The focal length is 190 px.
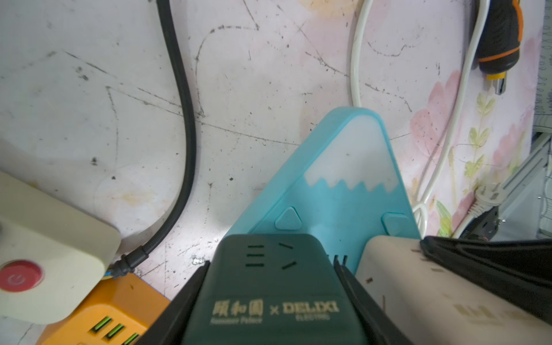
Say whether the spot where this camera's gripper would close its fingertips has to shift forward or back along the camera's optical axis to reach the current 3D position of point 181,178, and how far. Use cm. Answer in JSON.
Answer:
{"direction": "forward", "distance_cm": 4.9}

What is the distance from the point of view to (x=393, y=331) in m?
0.058

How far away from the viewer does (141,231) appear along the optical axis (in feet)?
0.465

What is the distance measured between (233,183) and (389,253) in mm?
116

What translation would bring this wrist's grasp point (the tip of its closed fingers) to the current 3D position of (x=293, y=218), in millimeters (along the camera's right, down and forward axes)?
(12, -24, 12)

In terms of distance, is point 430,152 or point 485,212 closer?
point 430,152

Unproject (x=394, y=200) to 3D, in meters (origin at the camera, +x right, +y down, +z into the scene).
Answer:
(0.074, 0.019, 0.117)

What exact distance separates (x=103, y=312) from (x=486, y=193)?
50.3 centimetres

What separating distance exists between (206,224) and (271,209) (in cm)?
7.9

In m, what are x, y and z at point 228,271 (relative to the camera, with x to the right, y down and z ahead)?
(-0.017, 0.038, 0.077)

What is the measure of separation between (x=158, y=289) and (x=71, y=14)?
0.586ft

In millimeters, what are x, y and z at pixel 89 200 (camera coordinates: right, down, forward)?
(-119, 20, 126)

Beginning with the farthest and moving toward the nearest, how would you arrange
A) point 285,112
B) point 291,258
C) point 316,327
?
point 285,112 → point 291,258 → point 316,327

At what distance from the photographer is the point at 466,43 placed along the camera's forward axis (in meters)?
0.235

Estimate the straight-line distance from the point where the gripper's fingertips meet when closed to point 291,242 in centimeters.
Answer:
1.9

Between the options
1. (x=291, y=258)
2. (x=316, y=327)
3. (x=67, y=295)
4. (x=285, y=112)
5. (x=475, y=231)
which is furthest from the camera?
(x=475, y=231)

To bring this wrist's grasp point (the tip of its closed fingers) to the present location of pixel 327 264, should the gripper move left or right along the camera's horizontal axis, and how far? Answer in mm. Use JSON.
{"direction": "right", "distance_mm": 23}

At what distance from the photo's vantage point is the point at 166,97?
12.9 centimetres

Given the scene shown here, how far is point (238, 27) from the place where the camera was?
136 millimetres

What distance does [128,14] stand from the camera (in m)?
0.113

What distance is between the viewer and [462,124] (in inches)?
10.71

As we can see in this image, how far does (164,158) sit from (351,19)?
18.8cm

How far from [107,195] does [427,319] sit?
18.4 cm

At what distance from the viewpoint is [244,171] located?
162mm

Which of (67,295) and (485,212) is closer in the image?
(67,295)

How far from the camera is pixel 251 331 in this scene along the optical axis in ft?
0.182

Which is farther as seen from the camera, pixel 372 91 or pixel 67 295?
pixel 372 91
